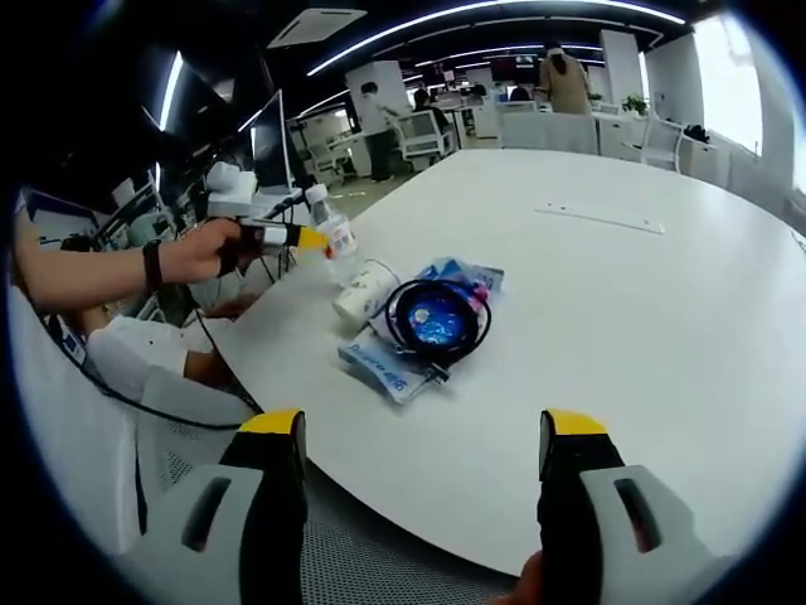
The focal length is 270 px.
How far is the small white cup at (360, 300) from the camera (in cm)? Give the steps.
Physical size ≈ 9.0 cm
Opposite edges: (345, 320), (387, 266)
Size in pixels = √((387 − 345)² + (320 − 266)²) = 68 px
Distance from the camera = focal length × physical size ÷ size in pixels = 270 × 9.0 ÷ 68 = 35.7 cm
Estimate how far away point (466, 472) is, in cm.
19.3
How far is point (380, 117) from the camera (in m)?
3.019
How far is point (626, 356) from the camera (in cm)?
22.4
